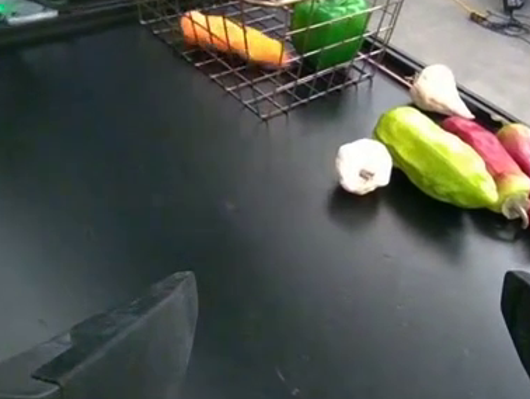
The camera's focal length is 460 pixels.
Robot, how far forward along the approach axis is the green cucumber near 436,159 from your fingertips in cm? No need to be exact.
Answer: 26 cm.
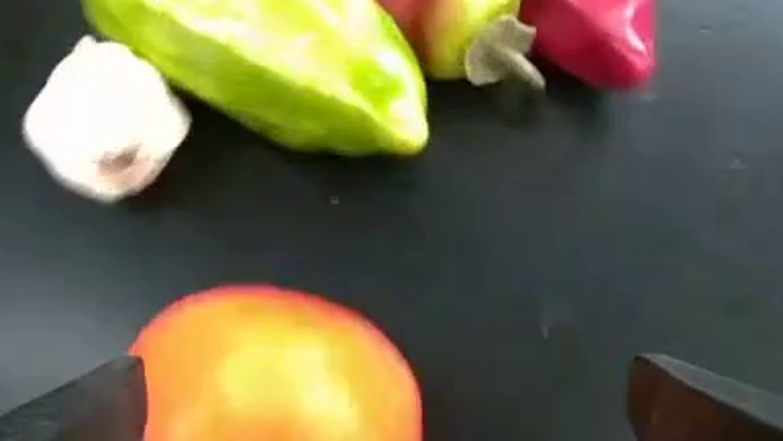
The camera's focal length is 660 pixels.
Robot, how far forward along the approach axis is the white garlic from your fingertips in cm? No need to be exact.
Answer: 9 cm.
